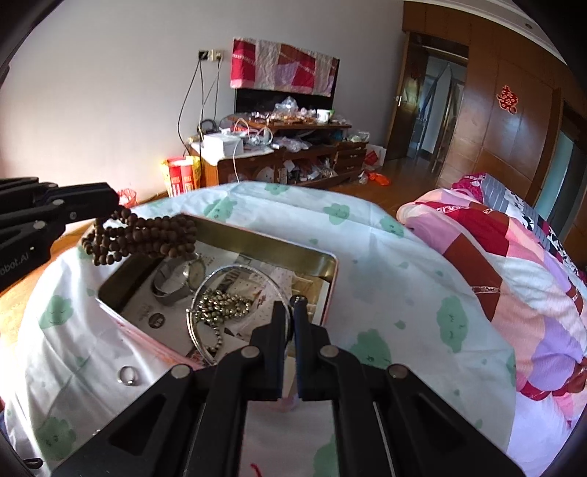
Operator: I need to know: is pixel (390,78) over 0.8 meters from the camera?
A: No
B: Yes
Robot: B: Yes
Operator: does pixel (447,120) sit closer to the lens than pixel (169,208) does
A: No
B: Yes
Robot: A: No
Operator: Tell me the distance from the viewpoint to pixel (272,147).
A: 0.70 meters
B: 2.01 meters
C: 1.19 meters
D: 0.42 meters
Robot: C: 1.19 meters
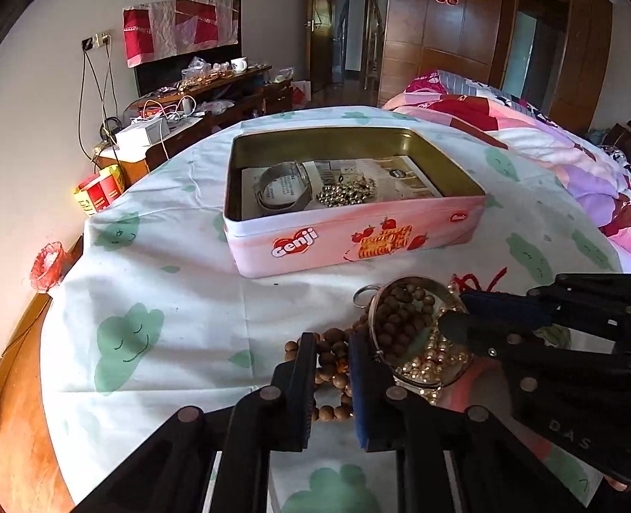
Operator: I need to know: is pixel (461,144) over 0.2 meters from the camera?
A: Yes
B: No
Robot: A: Yes
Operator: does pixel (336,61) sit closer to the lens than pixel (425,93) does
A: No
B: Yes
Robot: A: No
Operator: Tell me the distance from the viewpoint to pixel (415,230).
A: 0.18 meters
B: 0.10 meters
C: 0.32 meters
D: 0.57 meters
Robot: A: 0.18 meters
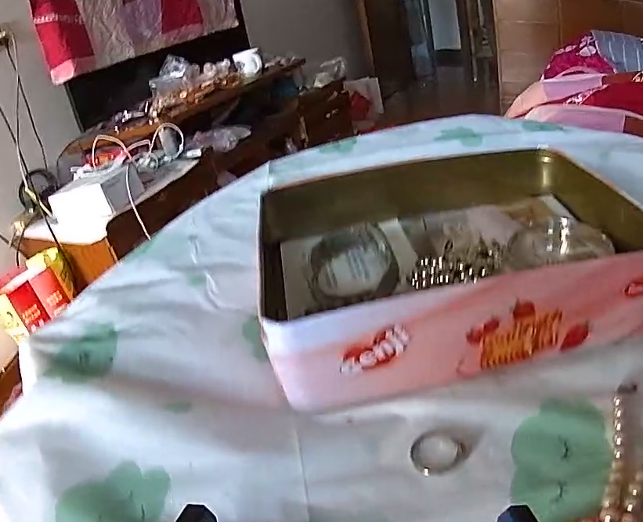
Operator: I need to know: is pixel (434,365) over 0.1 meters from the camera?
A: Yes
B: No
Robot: A: Yes
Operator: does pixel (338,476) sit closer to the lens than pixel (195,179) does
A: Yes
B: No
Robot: A: Yes
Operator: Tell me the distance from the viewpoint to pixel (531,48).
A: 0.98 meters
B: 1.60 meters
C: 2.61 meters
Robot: C: 2.61 meters
